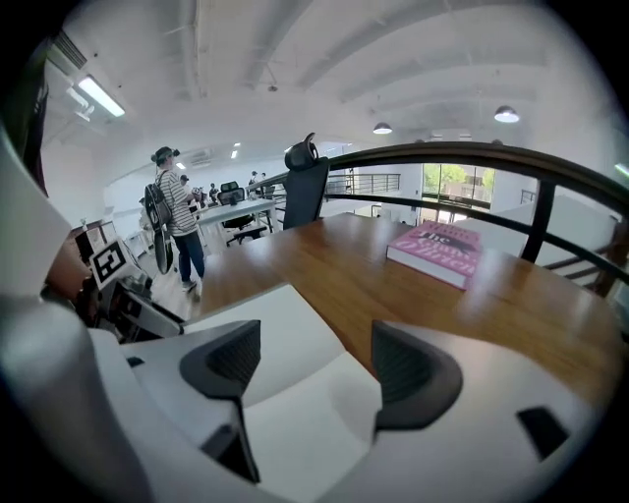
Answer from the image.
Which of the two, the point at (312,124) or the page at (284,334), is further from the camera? point at (312,124)
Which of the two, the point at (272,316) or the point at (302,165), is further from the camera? point at (302,165)
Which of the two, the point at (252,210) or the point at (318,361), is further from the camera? point at (252,210)
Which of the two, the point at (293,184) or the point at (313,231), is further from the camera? point at (293,184)
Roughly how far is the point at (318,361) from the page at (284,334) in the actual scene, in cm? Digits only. 5.4
